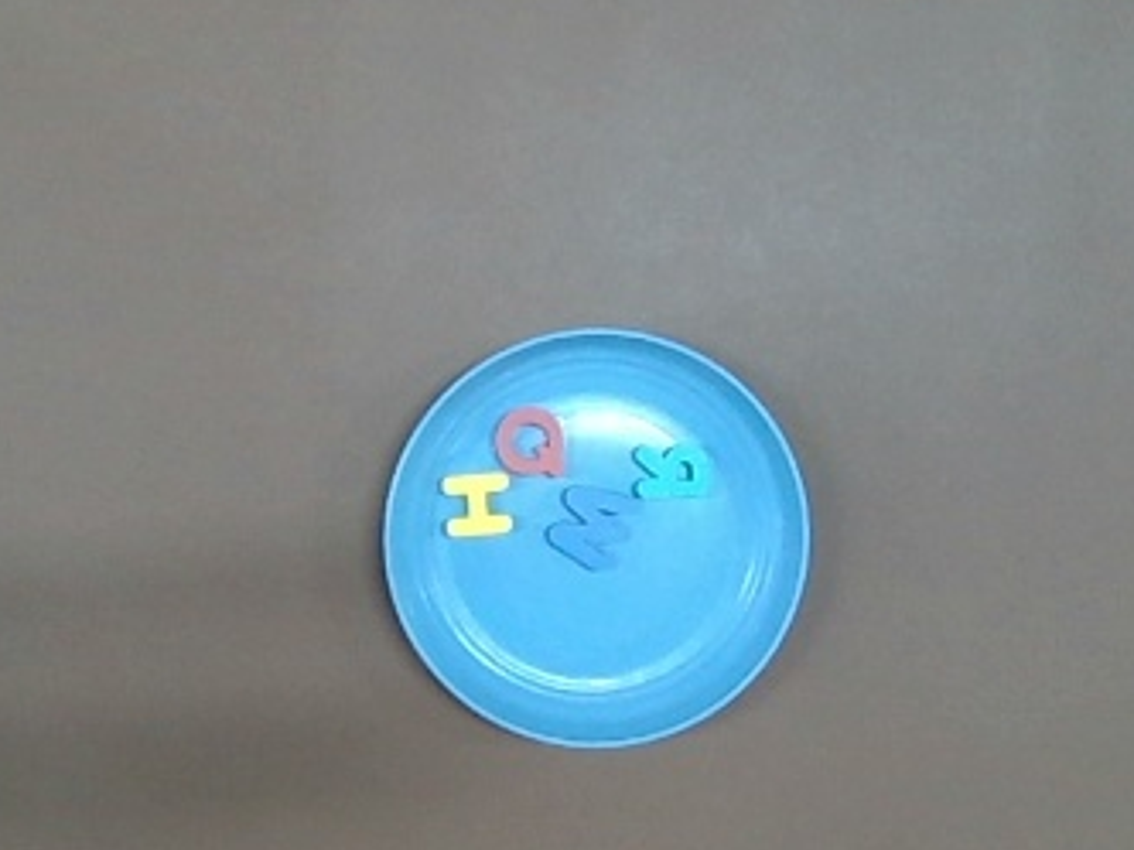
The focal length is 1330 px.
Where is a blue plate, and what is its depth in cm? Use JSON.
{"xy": [596, 503], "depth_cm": 62.8}
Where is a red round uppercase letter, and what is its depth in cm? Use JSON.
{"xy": [541, 459], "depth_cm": 62.6}
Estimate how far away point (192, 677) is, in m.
0.65
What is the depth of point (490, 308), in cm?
62.6
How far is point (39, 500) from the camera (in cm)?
64.4
